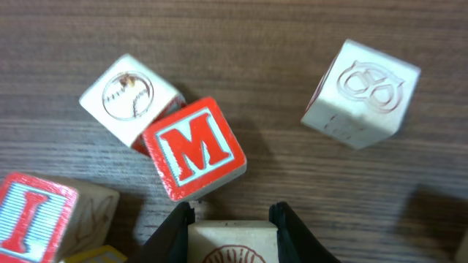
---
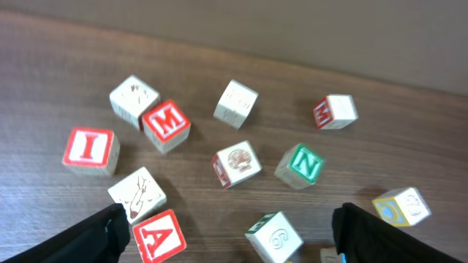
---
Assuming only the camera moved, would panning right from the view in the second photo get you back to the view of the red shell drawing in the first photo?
no

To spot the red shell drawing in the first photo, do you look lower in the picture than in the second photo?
no

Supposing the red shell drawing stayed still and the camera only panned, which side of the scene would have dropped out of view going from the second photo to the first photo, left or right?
right

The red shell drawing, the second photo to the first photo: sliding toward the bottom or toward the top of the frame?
toward the top

